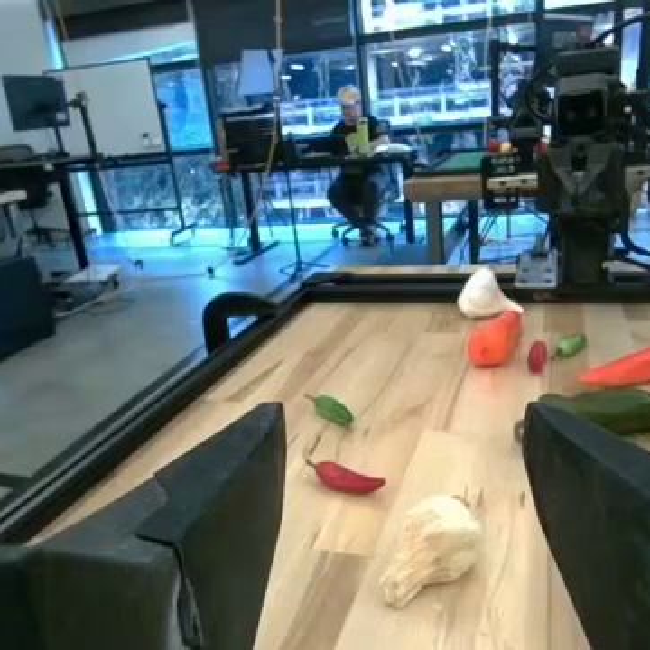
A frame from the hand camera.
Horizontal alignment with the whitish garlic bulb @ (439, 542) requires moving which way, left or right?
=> right
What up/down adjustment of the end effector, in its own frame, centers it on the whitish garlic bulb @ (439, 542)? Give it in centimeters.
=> down 15
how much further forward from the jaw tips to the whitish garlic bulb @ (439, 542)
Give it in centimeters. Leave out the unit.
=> 15
